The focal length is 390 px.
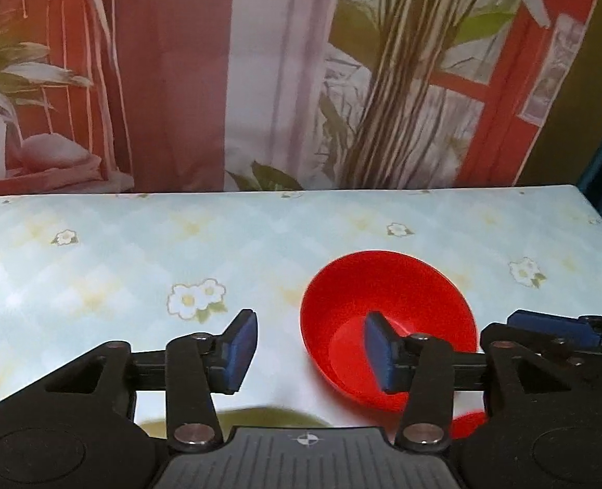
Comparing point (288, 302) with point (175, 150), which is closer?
point (288, 302)

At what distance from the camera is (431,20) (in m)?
0.293

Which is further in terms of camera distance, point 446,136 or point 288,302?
point 446,136

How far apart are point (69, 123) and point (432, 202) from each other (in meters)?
0.378

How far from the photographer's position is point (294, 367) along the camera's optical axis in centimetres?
24.1

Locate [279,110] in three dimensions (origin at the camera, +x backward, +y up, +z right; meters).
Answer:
(-0.360, 0.127, -0.021)

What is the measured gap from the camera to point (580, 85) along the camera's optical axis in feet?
1.170

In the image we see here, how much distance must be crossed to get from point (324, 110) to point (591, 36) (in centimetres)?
32.4

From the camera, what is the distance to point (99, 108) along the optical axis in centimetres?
32.7

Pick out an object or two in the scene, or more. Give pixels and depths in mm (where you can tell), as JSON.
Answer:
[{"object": "olive bowl", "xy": [264, 419]}, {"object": "flowered table", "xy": [55, 281], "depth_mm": 254}, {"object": "printed curtain", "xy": [192, 30], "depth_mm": 286}, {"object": "red bowl", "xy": [389, 291], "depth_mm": 254}]

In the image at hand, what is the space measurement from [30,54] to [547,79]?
0.530 m

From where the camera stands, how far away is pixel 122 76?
0.306 meters

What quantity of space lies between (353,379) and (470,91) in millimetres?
302

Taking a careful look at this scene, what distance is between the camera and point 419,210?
0.366 meters

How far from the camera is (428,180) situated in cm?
43.2

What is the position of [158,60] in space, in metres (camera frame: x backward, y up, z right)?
(-0.301, 0.160, -0.126)

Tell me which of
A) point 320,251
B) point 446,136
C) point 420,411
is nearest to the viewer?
point 420,411

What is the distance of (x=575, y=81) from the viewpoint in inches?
13.68
